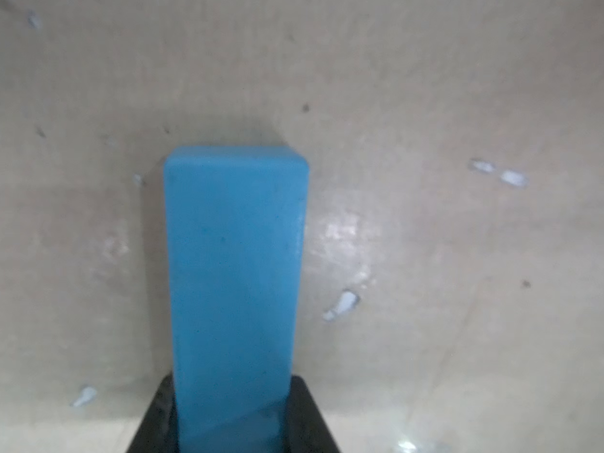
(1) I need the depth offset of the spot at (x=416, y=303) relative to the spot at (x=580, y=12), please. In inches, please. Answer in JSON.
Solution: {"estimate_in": 0.8}
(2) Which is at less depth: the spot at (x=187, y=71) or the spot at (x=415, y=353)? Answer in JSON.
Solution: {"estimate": "spot at (x=187, y=71)"}
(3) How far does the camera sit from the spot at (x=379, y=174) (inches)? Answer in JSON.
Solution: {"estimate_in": 3.1}
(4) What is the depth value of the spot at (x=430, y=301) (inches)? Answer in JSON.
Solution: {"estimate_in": 3.8}
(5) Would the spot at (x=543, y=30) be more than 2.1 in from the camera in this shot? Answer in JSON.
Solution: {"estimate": true}
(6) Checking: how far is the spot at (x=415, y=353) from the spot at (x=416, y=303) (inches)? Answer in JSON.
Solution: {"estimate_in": 0.6}
